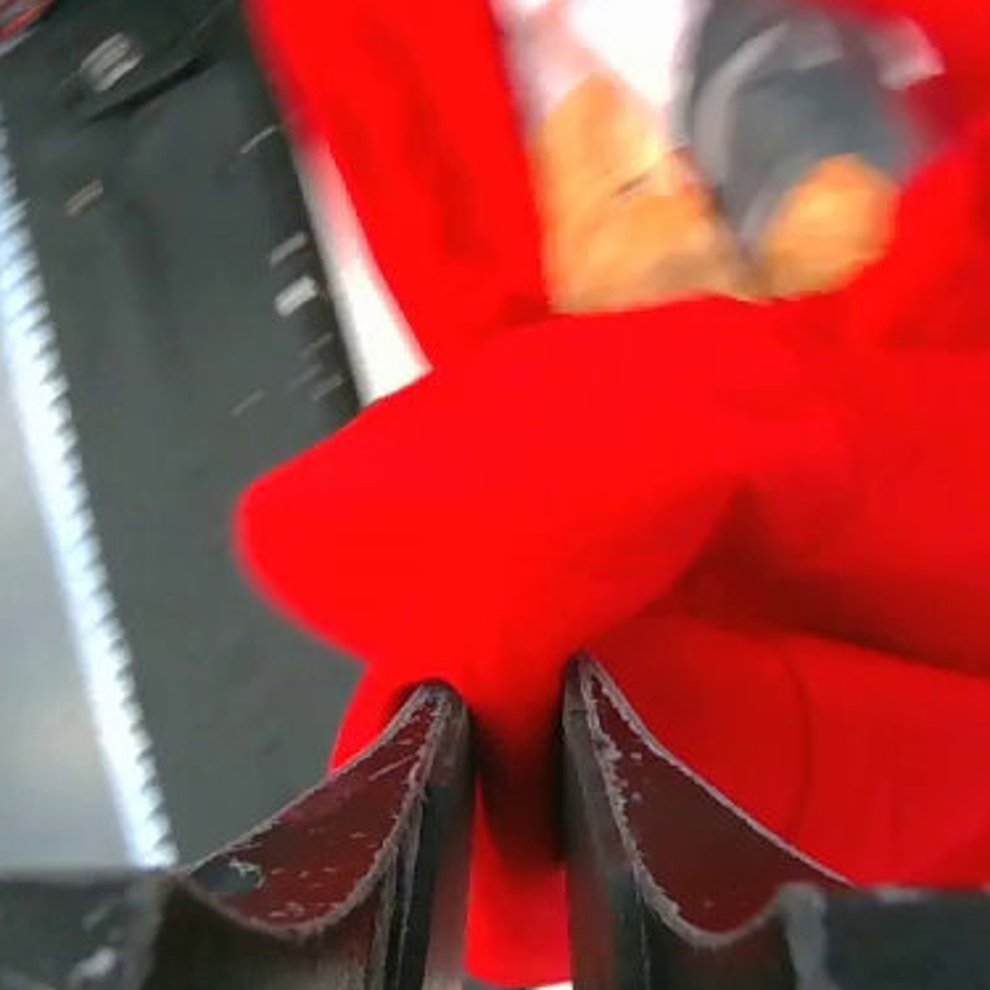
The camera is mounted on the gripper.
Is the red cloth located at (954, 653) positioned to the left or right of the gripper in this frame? Going by the photo, right.
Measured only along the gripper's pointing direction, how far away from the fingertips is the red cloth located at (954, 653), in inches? That'd be 2.0 in.
